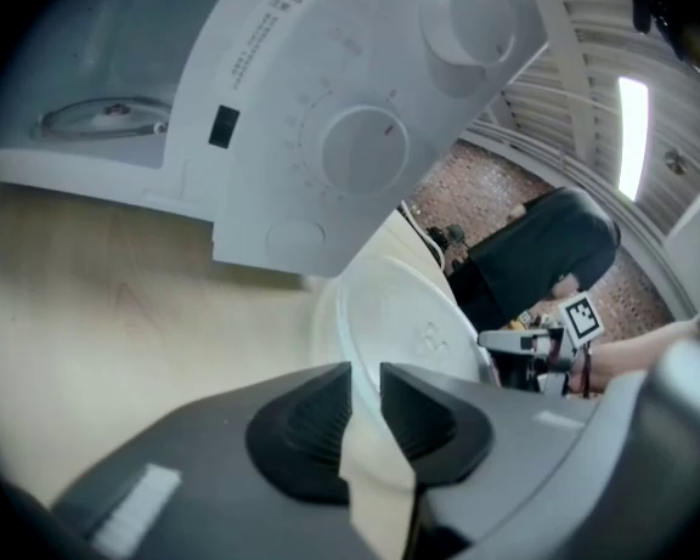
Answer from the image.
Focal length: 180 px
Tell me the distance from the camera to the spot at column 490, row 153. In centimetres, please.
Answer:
Approx. 239 centimetres
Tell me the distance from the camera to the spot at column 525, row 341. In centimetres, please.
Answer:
Approx. 17 centimetres
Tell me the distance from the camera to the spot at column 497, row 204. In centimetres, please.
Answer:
Approx. 229 centimetres
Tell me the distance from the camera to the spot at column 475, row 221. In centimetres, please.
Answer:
Approx. 259 centimetres
